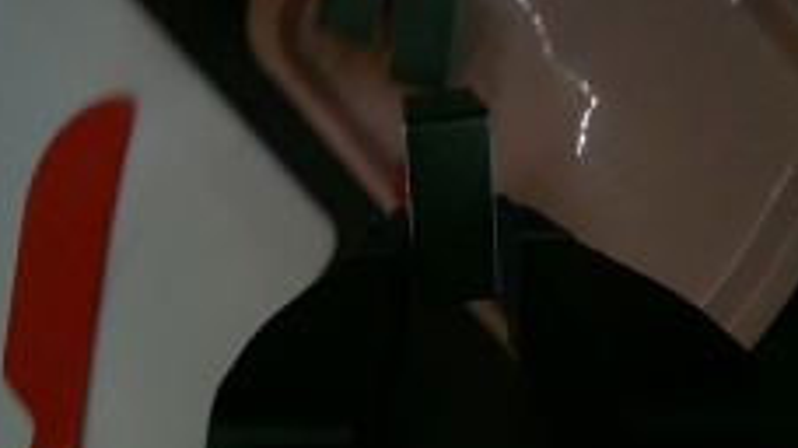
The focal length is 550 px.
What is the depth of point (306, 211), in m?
0.228
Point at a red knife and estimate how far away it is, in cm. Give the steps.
Position in the image: (68, 218)
Edge pixels: (7, 345), (90, 358)
Apparent size = √((90 − 7)² + (358 − 345)²) = 84 px
Actual size ≈ 3.8 cm
Depth = focal length × actual size ÷ apparent size = 550 × 3.8 ÷ 84 = 24.9 cm
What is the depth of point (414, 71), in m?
0.185
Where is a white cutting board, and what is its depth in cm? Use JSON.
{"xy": [215, 236], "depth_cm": 23.1}
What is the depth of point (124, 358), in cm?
23.8
